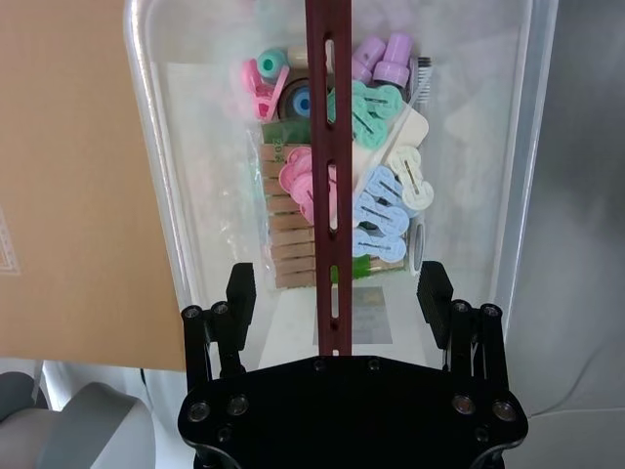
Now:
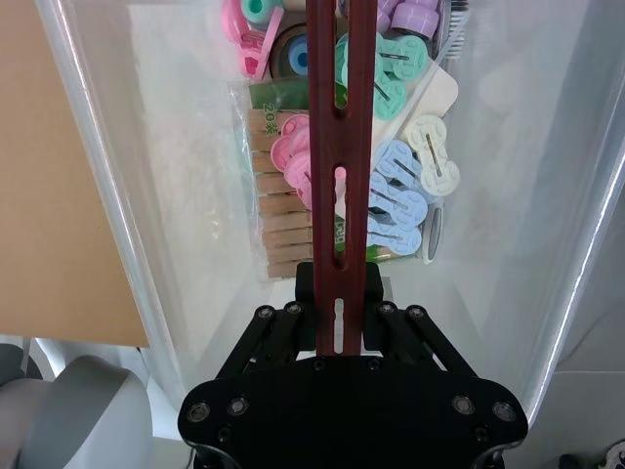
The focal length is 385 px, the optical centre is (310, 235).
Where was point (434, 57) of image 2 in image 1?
[407, 101]
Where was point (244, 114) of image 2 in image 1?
[257, 148]
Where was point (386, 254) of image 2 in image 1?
[377, 266]
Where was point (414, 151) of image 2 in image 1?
[396, 175]
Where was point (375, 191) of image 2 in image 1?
[365, 208]
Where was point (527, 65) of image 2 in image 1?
[482, 107]
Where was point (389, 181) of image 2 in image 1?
[376, 200]
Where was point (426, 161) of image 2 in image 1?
[405, 182]
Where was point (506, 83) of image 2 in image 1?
[467, 121]
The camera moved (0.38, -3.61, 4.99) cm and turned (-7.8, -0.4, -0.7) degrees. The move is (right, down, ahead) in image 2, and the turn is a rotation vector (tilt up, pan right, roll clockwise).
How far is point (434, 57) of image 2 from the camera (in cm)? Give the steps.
In image 1: (407, 101)
Lens distortion: small
With the camera's turn undone = (407, 101) rotated by (7.8, 0.4, 0.7) degrees = (418, 40)
Parallax in y = 40 - 57 = -17 px
Pixels from centre = 40 - 235 = -195 px
Depth = (focal length * move down - pixels from centre * move ahead) / parallax = (385 * (-3.61) - (-195) * 4.99) / (-17) = (-1389.85 - (-973.05)) / (-17) = -416.8 / (-17) = 24.5 cm
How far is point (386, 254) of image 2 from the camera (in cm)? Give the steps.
In image 1: (377, 266)
Lens distortion: small
With the camera's turn undone = (377, 266) rotated by (7.8, 0.4, 0.7) degrees = (380, 214)
Parallax in y = 214 - 254 = -40 px
Pixels from centre = 214 - 235 = -21 px
Depth = (focal length * move down - pixels from centre * move ahead) / parallax = (385 * (-3.61) - (-21) * 4.99) / (-40) = (-1389.85 - (-104.79)) / (-40) = -1285.06 / (-40) = 32.1 cm
